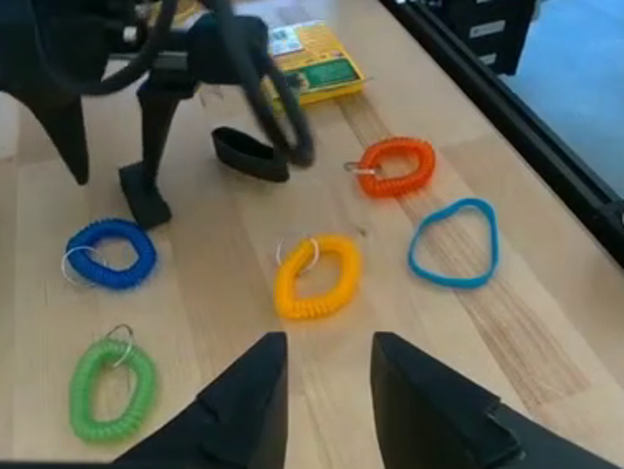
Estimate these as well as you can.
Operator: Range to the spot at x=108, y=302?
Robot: Roughly 294 mm
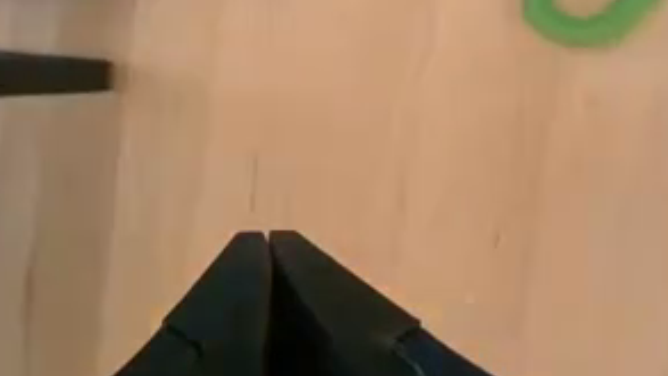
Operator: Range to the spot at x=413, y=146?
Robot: Roughly 295 mm
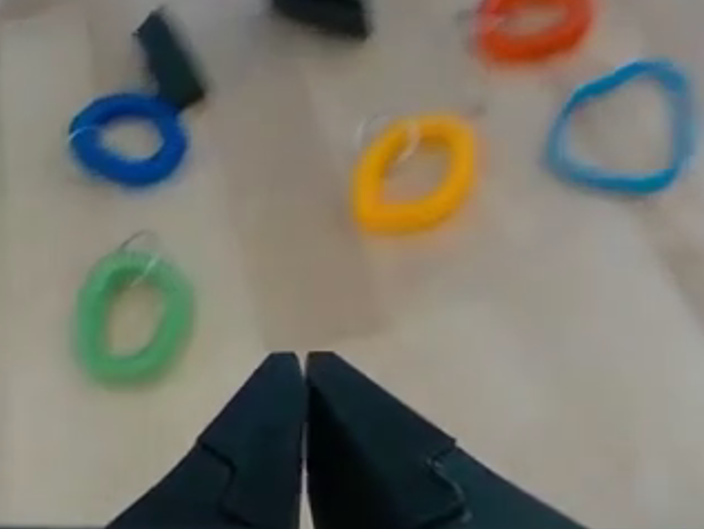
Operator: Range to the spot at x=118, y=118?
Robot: Roughly 316 mm
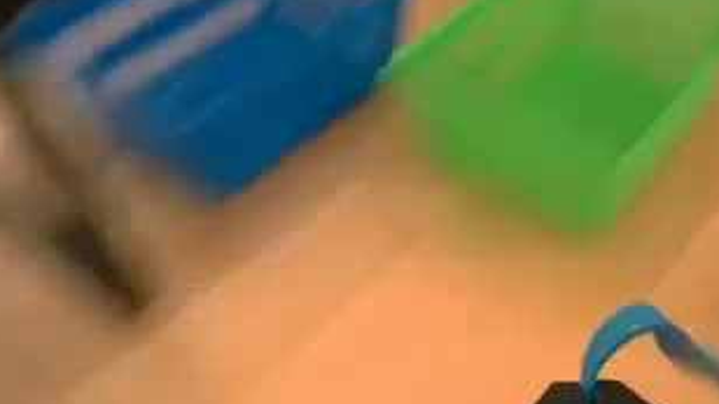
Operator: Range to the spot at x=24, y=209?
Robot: Roughly 364 mm
